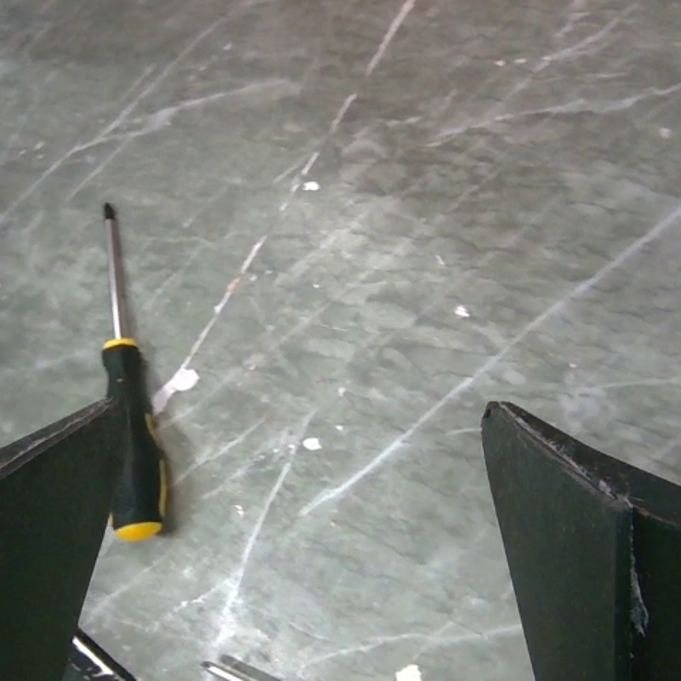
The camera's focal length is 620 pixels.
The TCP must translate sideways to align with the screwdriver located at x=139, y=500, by 8cm left.
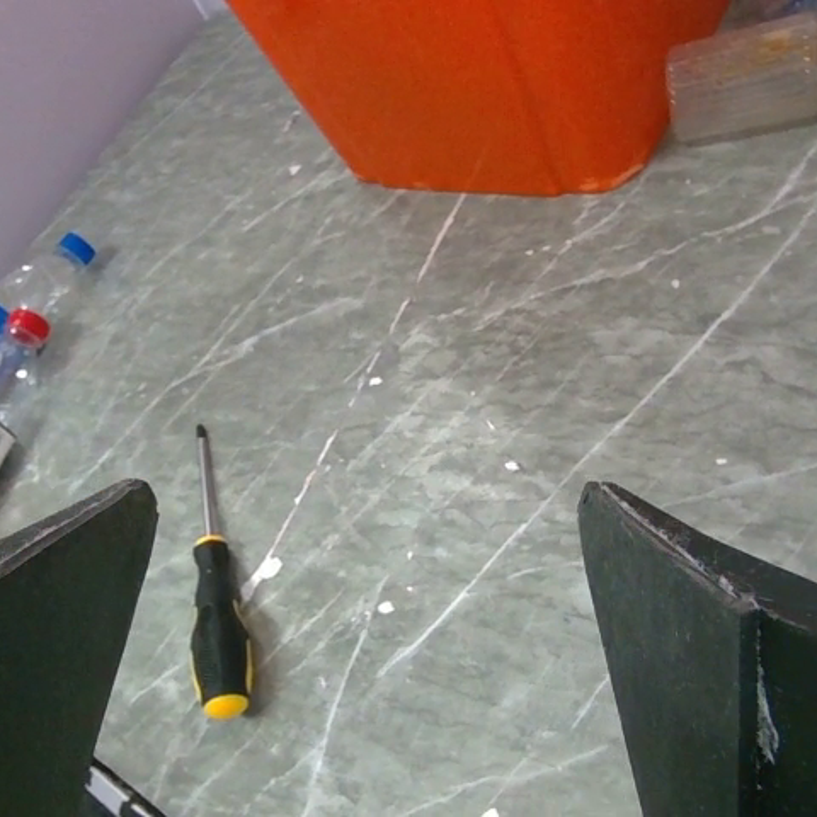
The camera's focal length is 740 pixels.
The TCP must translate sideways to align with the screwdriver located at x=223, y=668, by 8cm left.
